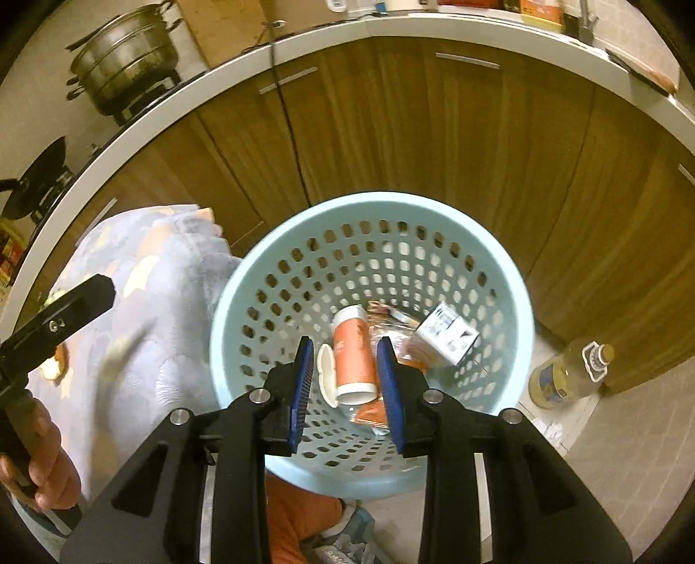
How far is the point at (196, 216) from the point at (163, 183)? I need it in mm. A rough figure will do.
248
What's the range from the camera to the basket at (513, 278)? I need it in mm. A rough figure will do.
177
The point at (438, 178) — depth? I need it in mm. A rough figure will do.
668
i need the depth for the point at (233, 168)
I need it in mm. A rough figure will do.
500
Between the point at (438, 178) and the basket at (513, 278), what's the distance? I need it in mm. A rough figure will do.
581
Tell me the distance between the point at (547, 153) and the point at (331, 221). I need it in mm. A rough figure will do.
422
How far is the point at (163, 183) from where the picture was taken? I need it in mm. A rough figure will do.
413
